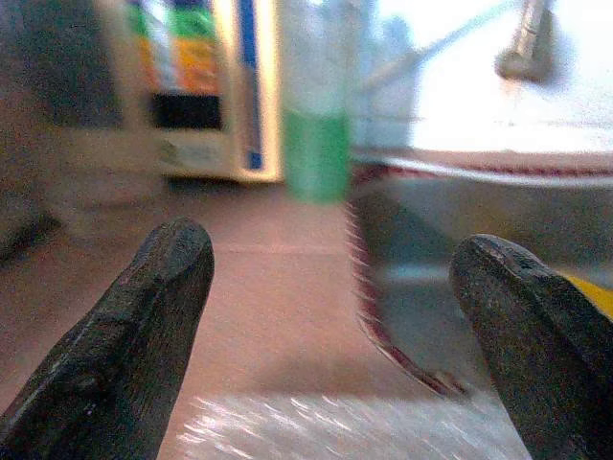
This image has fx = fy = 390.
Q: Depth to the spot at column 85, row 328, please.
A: 6.2 cm
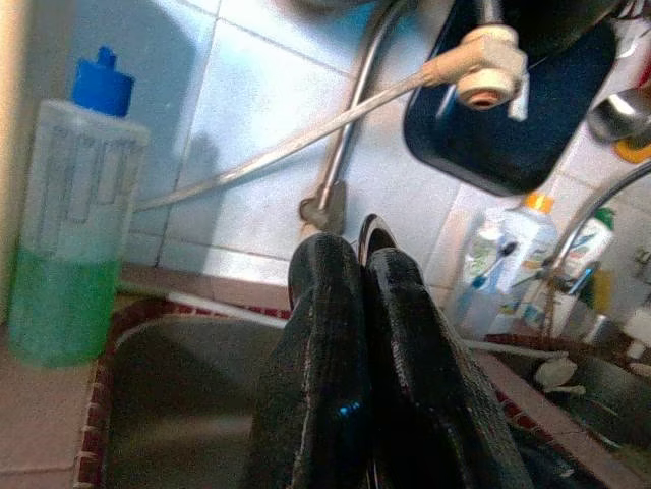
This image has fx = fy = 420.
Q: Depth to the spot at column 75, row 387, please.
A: 26.6 cm
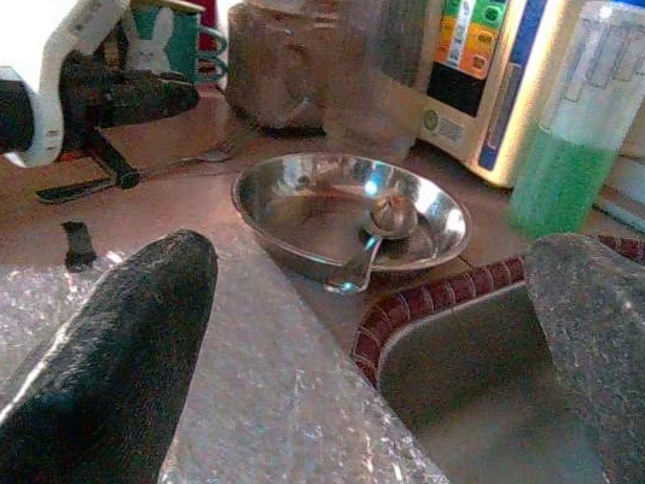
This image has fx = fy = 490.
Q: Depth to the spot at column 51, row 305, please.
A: 23.2 cm
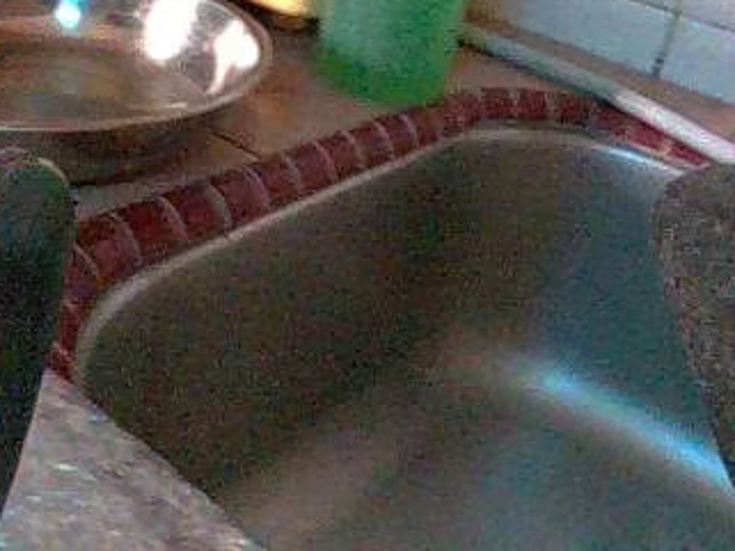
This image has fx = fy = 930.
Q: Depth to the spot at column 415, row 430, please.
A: 43.4 cm
